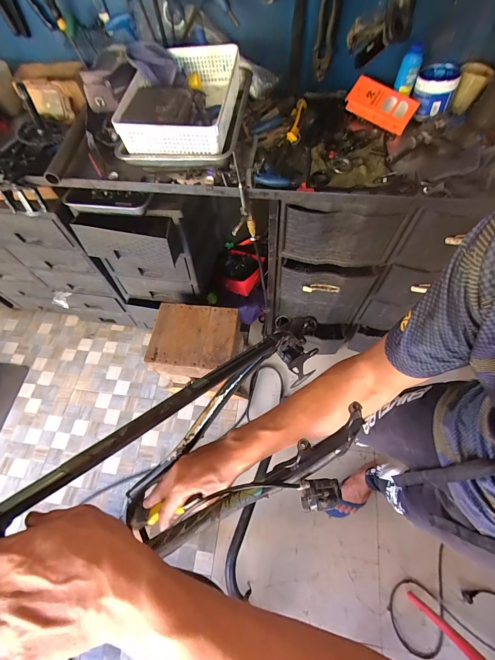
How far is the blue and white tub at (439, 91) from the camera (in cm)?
79.0
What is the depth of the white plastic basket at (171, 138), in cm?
75.0
